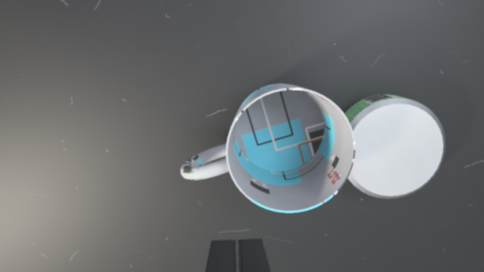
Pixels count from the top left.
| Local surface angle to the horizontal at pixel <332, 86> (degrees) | 0 deg |
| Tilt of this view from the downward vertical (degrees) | 13 deg |
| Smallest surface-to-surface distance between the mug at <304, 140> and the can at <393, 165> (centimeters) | 0.6 cm |
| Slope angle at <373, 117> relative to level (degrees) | 0 deg |
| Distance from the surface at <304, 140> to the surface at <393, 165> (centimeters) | 7.6 cm |
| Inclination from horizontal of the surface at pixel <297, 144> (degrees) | 0 deg |
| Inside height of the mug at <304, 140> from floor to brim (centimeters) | 7.8 cm |
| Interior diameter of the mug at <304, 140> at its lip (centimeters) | 8.5 cm |
